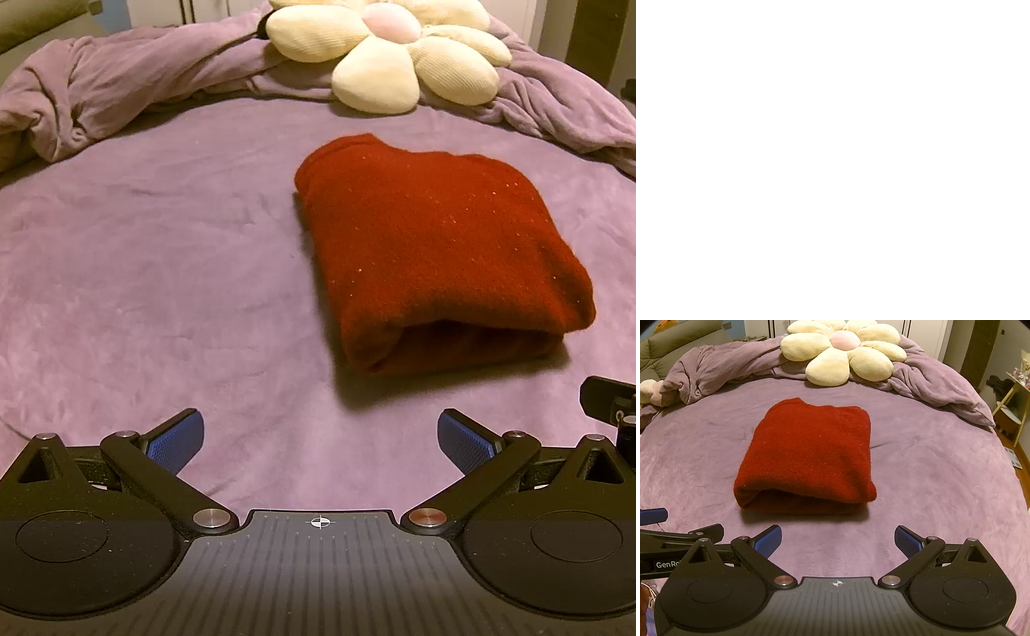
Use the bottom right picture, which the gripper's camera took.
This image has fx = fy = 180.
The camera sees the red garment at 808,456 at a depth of 26.0 centimetres.
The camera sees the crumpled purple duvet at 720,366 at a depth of 52.3 centimetres.
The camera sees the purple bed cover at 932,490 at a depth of 33.4 centimetres.
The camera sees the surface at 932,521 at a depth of 29.1 centimetres.
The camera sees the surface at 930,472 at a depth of 36.3 centimetres.
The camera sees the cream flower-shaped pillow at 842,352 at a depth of 58.4 centimetres.
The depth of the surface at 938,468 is 37.0 centimetres.
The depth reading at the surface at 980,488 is 33.7 centimetres.
